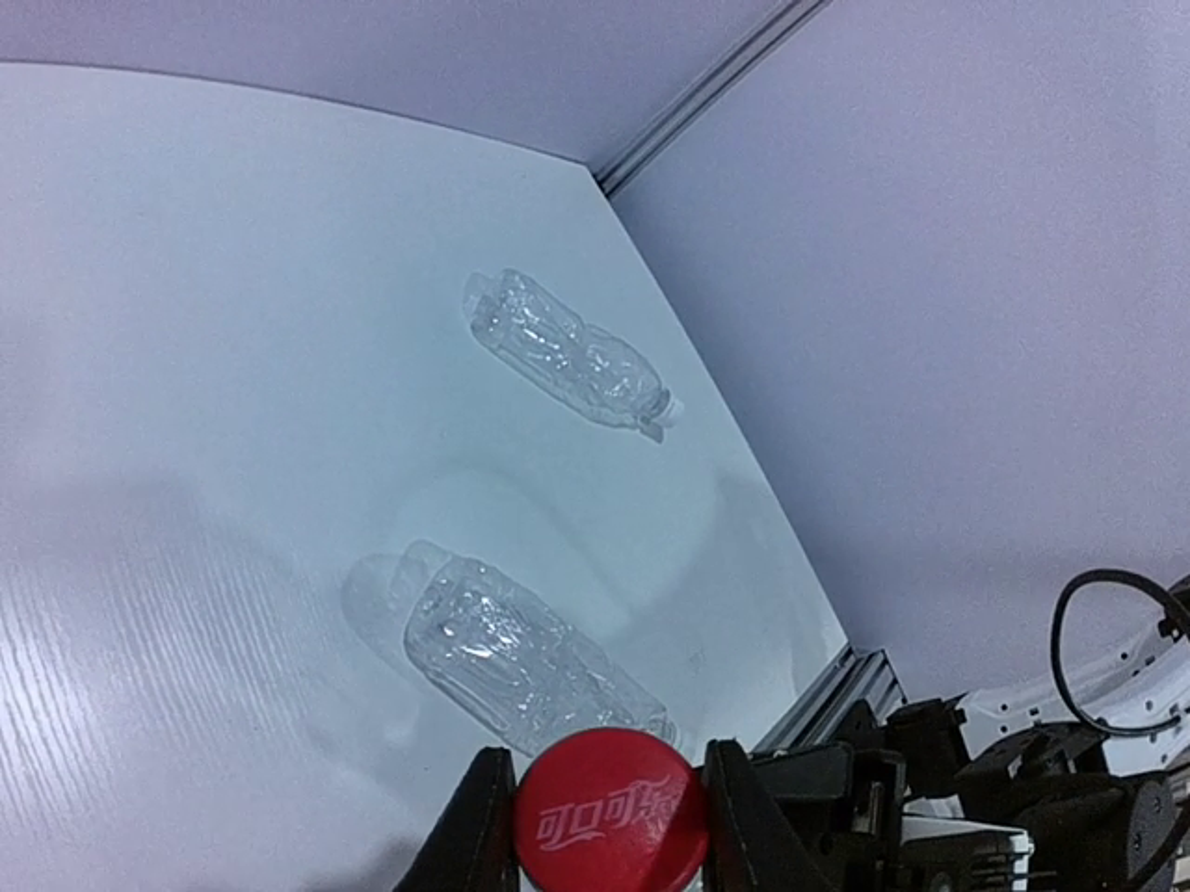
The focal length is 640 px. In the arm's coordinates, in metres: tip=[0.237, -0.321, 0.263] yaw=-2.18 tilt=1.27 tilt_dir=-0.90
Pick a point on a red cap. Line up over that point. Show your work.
Red cap: at (608, 809)
Going straight down, the gripper lands at: (584, 757)
Gap right in the picture ≈ 0.000 m
Gap up in the picture ≈ -0.009 m
Picture right, in the arm's axes = (cos(yaw), sin(yaw)) = (cos(-2.18), sin(-2.18)) = (-0.572, -0.820)
Picture up, in the arm's axes = (-sin(yaw), cos(yaw)) = (0.820, -0.572)
Move = gap right × picture right + gap up × picture up = 0.000 × (-0.572, -0.820) + (-0.009) × (0.820, -0.572) = (-0.007, 0.005) m
New position = tip + move = (0.237, -0.321) + (-0.007, 0.005) = (0.230, -0.316) m
Length of the move = √((-0.007)² + 0.005²) = 0.009 m
Already lined up (within 0.02 m)? 0.009 < 0.02, so yes
